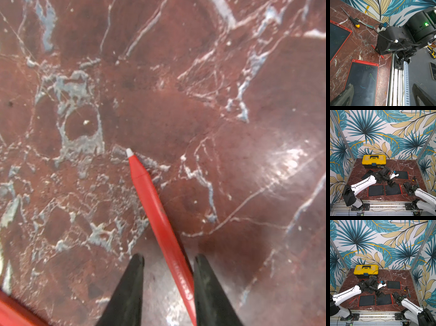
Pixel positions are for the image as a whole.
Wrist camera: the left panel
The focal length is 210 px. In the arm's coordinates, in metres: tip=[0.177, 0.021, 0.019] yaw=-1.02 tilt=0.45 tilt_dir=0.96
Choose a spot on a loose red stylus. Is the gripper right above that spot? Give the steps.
Loose red stylus: pixel (151, 194)
Spot straight below the gripper: (172, 253)
Offset right in the picture ≈ -0.010 m
Offset up in the picture ≈ 0.027 m
Picture right, in the arm's axes = (cos(yaw), sin(yaw)) = (cos(-1.02), sin(-1.02)) = (0.523, -0.852)
Picture up, in the arm's axes = (-sin(yaw), cos(yaw)) = (0.852, 0.523)
Move = offset right * picture right + offset up * picture up = -0.010 * (0.523, -0.852) + 0.027 * (0.852, 0.523) = (0.018, 0.023) m
Target = tip + move = (0.177, 0.021) + (0.018, 0.023) = (0.195, 0.044) m
Length of the move = sqrt(0.018^2 + 0.023^2) = 0.029 m
Lined up (within 0.02 m)? 0.029 >= 0.02, so no
